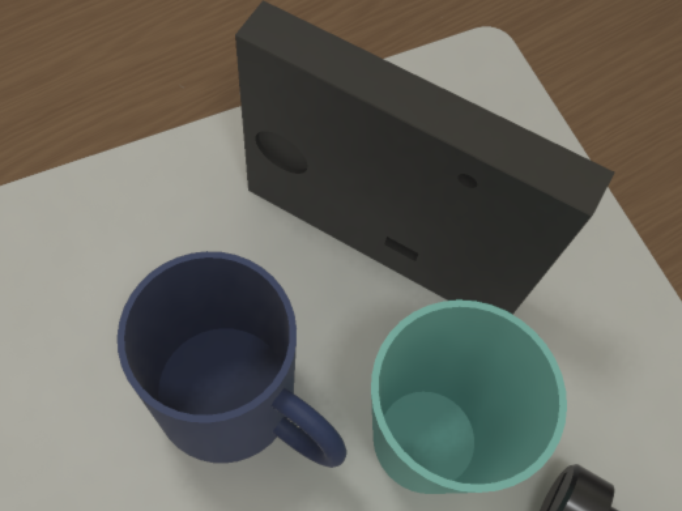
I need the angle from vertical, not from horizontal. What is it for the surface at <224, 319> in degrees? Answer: ~0°.
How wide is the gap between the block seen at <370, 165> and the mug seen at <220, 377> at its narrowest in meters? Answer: ~0.072 m.
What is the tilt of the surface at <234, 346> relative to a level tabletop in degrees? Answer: ~0°.
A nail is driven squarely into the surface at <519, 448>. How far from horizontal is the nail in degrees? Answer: ~7°.
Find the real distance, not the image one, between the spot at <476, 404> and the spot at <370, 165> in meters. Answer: ~0.132 m.
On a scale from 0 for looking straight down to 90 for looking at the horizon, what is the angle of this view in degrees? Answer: ~24°.
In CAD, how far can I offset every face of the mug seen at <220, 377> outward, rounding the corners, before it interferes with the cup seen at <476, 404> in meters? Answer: ~0.015 m.
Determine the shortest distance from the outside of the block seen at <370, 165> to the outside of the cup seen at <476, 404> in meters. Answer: ~0.036 m.
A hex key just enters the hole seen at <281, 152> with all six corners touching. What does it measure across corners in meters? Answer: ~0.032 m.
